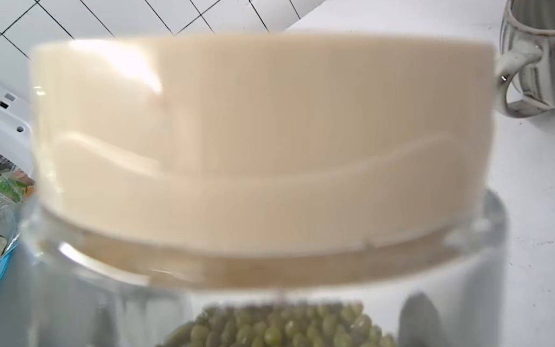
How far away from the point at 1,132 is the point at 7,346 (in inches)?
12.40

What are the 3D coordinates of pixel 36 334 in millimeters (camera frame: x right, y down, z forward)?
(-42, 26, 64)

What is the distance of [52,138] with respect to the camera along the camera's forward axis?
0.086 meters

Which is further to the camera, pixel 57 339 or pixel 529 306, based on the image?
pixel 529 306

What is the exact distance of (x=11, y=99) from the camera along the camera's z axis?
0.344 metres

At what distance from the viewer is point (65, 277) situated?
0.212 ft

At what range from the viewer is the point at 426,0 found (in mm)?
452

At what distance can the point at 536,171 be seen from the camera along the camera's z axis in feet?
0.881

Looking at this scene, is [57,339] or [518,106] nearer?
[57,339]

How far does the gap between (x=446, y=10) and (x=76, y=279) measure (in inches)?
18.63

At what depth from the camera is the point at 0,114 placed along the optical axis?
1.077ft

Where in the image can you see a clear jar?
(262, 264)

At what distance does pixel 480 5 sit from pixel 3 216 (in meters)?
0.896

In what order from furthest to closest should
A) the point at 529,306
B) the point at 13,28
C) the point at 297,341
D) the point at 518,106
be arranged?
the point at 13,28
the point at 518,106
the point at 529,306
the point at 297,341

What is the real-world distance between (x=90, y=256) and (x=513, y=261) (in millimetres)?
258

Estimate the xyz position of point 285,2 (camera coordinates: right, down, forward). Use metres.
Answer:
(0.012, -0.285, 0.618)

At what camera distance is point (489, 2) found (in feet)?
1.283

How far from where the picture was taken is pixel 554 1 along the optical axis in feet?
0.896
